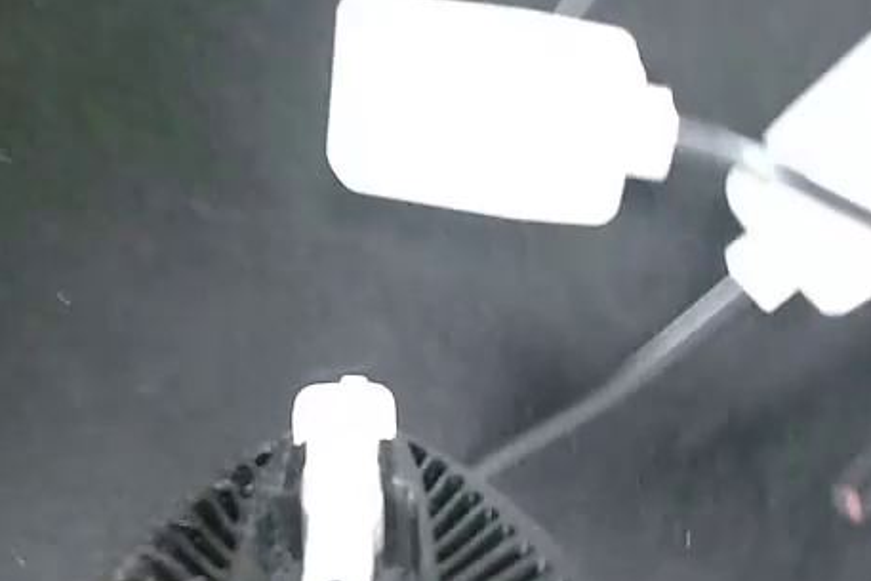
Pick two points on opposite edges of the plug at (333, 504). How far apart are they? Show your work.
True size: about 1.1 cm
Edges: (302, 504), (384, 504)
Size in the image = 384 - 302 = 82 px
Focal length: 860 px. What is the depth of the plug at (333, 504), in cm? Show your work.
Depth = focal length * true size / size in the image = 860 * 1.1 / 82 = 11.5 cm
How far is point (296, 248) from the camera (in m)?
0.179
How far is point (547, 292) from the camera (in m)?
0.183
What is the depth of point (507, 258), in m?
0.180
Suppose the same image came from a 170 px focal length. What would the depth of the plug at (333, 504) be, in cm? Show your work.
Depth = focal length * true size / size in the image = 170 * 1.1 / 82 = 2.3 cm
